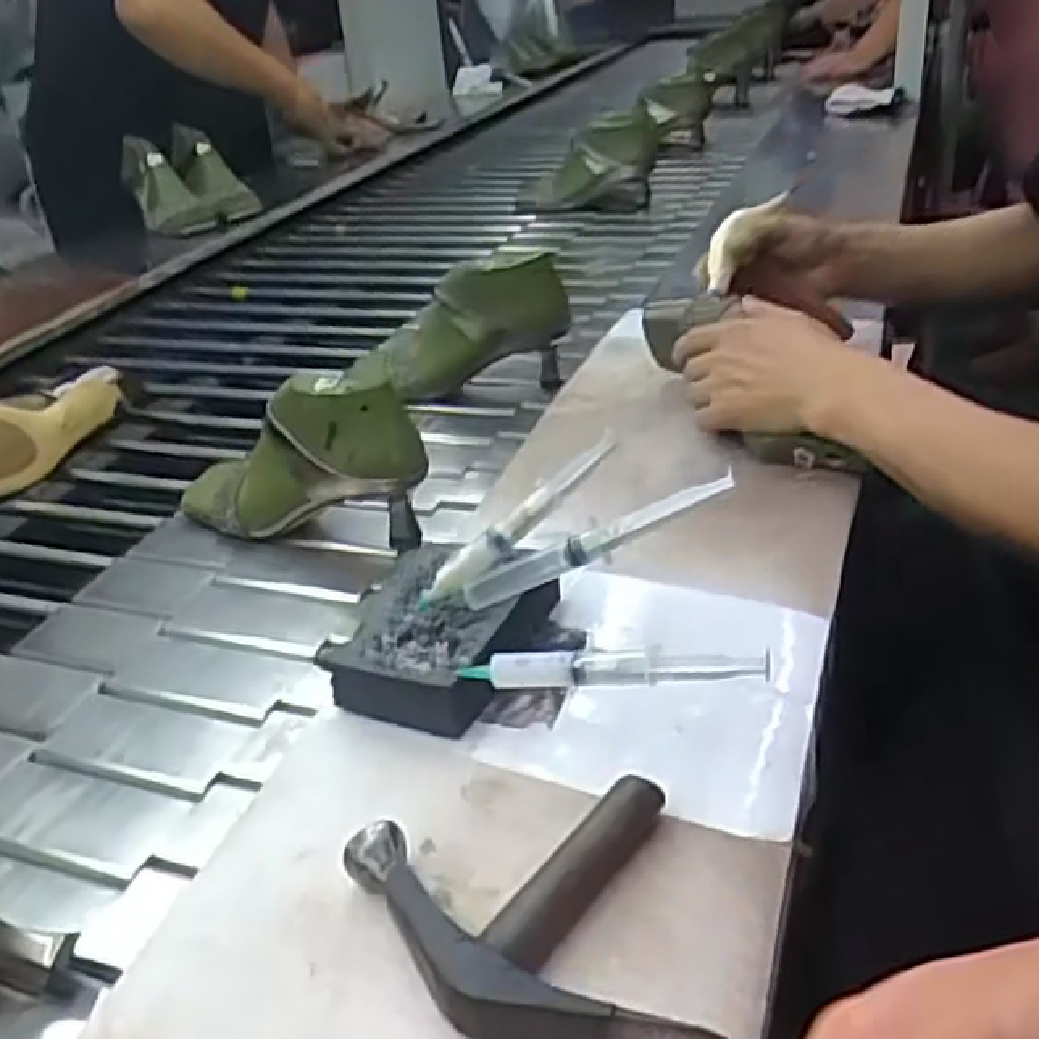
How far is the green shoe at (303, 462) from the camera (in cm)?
79.4
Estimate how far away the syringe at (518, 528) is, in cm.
58.3
